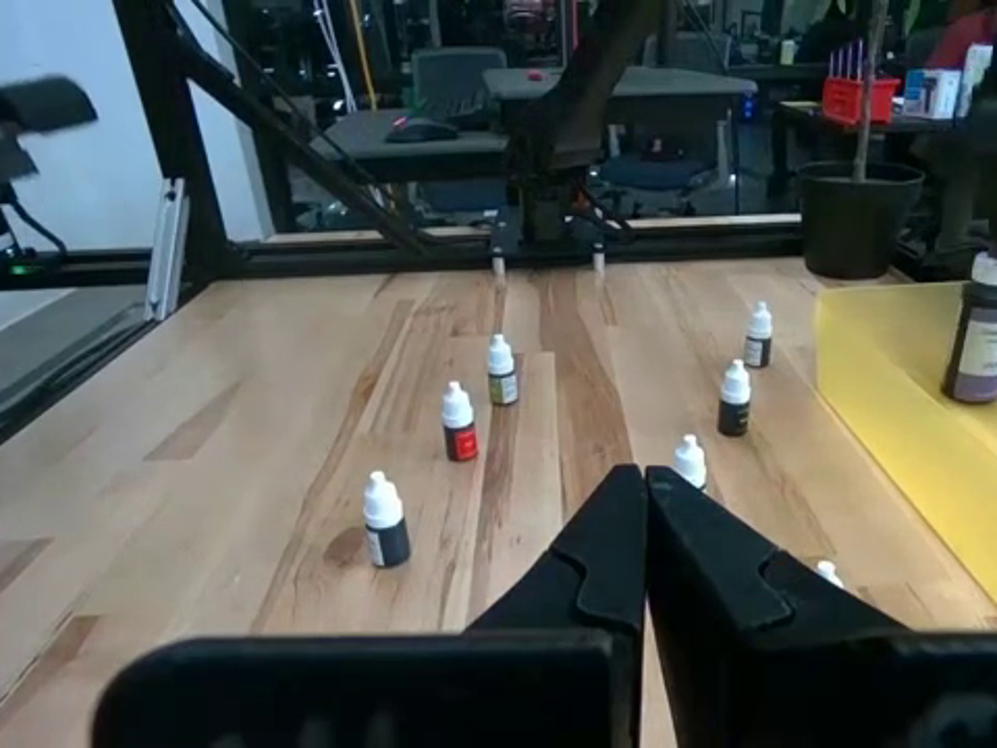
### A scanner reads this picture one horizontal line at a time, beginning with the top line. Which of the purple bottle at x=991, y=294 or the small dark food coloring bottle at x=387, y=522 does it reach first?
the purple bottle

### If some code reports x(the purple bottle at x=991, y=294) > x(the small dark food coloring bottle at x=387, y=522) for this photo, which way across the image, left or right, does its x-axis run?
right

### Suppose each object is pasted where the other one was. Is the small dark food coloring bottle at x=387, y=522 now to the left or right of the purple bottle at x=991, y=294?
right

### If someone viewed this photo upside down, would the purple bottle at x=991, y=294 look higher than the small dark food coloring bottle at x=387, y=522 to them?
no

